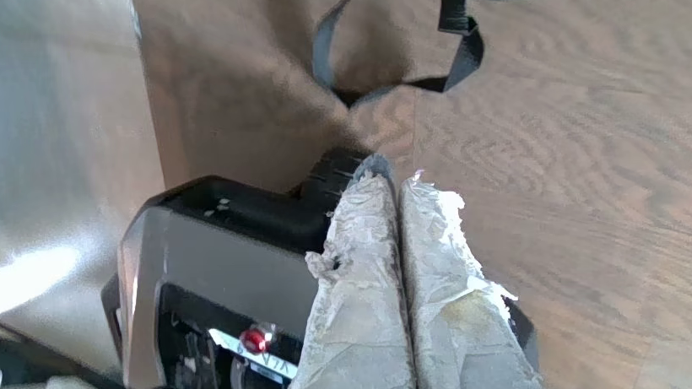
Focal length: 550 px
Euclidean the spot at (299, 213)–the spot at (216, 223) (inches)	3.0
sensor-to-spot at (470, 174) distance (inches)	24.7
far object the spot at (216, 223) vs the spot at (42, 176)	spot at (42, 176)
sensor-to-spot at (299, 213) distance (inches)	20.0
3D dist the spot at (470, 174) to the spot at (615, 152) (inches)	6.0
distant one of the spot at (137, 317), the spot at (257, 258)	spot at (137, 317)
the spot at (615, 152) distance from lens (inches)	21.1
